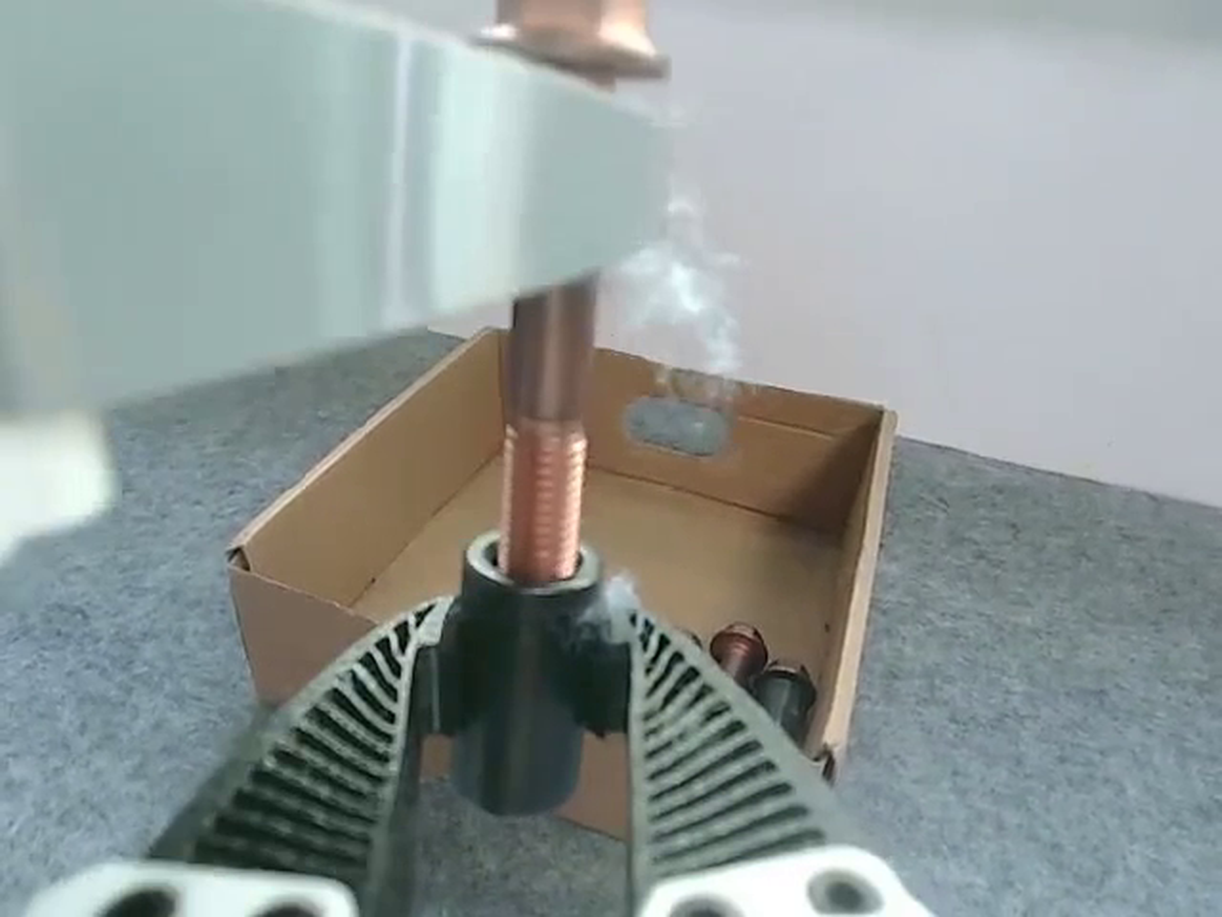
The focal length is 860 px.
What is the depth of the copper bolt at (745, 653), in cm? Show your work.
True size ~ 1.9 cm
Opposite edges: (722, 630), (761, 670)
Size in pixels = sqrt((761 - 722)**2 + (670 - 630)**2) = 56 px
Depth = focal length * true size / size in pixels = 860 * 1.9 / 56 = 29.2 cm
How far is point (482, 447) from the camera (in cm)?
42.2
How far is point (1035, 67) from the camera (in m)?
0.37
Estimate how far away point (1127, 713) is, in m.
0.31
